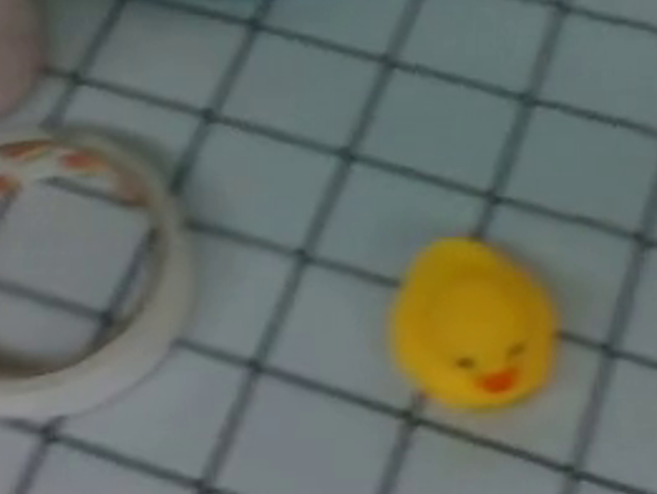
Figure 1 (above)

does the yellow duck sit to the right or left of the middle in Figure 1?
right
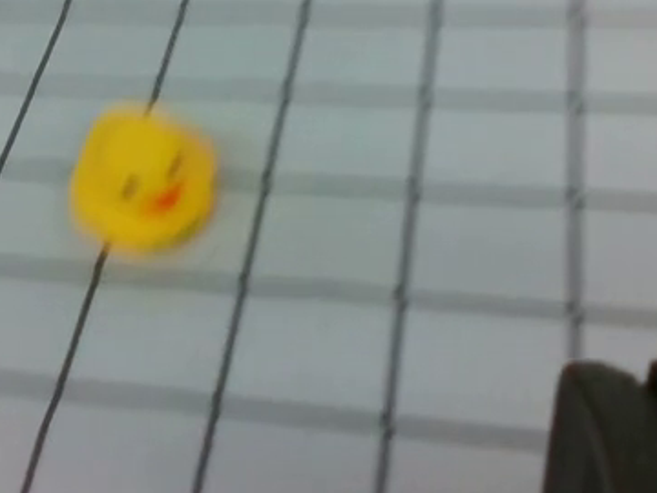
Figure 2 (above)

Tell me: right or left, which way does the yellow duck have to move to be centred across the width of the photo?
right
